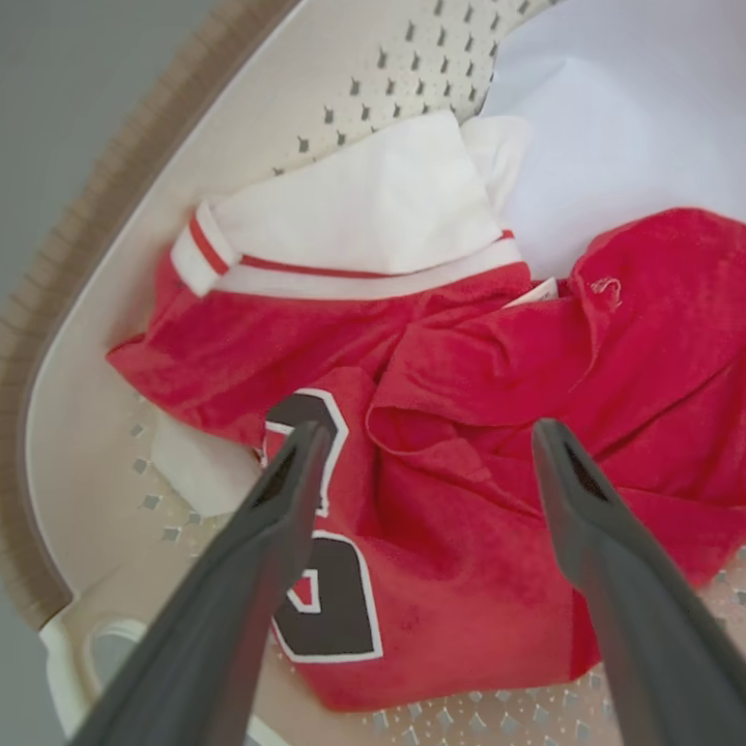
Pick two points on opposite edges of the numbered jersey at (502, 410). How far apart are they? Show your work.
True size ~ 15.5 cm
Edges: (487, 256), (531, 685)
Apparent size = sqrt((531 - 487)**2 + (685 - 256)**2) = 431 px
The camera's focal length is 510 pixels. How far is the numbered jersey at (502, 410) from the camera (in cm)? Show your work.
Depth = focal length * true size / apparent size = 510 * 15.5 / 431 = 18.3 cm
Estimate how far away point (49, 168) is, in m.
0.275
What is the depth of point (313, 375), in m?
0.179
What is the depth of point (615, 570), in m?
0.072
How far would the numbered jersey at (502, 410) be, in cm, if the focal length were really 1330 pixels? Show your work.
Depth = focal length * true size / apparent size = 1330 * 15.5 / 431 = 47.8 cm
